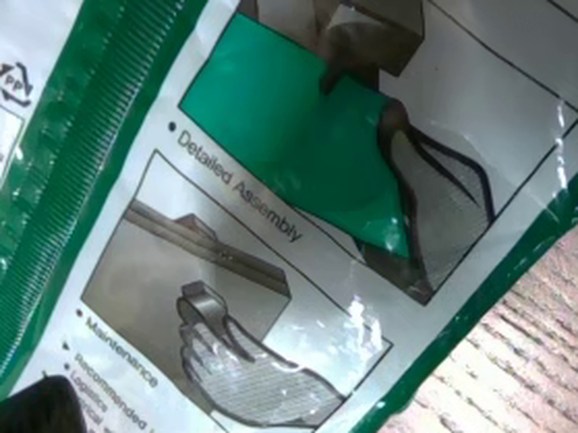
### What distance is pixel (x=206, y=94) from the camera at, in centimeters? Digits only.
11.5

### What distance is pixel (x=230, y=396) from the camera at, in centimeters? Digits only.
13.3

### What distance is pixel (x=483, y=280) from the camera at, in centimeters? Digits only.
10.2

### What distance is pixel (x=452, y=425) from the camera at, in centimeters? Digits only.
12.3

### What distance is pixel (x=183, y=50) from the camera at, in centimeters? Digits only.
11.5

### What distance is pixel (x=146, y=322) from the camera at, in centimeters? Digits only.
13.7

